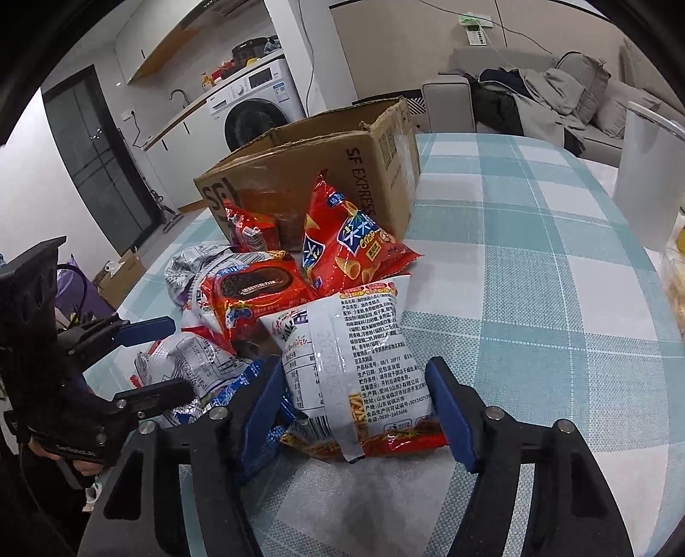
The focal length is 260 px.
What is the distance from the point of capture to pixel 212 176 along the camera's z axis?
0.201 m

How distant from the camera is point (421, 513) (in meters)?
0.088

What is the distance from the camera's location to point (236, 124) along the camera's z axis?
49.22 inches

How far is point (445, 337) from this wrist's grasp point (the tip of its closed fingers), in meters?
0.058

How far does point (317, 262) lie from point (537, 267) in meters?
0.162

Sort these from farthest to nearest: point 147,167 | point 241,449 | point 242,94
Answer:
1. point 147,167
2. point 242,94
3. point 241,449

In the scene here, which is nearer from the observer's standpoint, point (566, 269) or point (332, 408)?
point (332, 408)

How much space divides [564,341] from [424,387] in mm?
104

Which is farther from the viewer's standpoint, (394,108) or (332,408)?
(394,108)

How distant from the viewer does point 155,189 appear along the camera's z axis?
1.927m

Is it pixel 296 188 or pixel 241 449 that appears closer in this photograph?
pixel 241 449

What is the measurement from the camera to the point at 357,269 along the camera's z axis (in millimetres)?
157

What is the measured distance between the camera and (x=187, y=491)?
0.111 metres

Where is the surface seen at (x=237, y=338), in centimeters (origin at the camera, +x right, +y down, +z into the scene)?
(-6.2, 2.2, 12.8)

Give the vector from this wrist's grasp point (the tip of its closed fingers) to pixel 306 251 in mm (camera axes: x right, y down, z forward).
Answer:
(-33, -66, 43)

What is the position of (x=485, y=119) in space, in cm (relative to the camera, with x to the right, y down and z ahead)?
(49.5, -67.1, 73.9)

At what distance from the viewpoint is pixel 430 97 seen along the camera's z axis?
2.449ft

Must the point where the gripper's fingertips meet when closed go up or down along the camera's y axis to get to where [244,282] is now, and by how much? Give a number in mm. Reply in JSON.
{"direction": "up", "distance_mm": 44}

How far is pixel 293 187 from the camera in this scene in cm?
18.4

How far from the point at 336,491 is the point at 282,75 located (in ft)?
5.155

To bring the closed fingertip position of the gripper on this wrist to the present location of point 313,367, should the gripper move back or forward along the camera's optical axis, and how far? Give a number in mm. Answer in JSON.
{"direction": "back", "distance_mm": 29}

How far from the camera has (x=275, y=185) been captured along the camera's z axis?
0.187m

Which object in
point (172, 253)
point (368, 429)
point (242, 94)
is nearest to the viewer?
point (368, 429)

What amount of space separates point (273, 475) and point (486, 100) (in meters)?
1.144

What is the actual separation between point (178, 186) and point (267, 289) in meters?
2.667

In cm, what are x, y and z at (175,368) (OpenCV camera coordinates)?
(-11.5, 4.6, 13.6)

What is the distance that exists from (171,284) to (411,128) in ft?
0.942
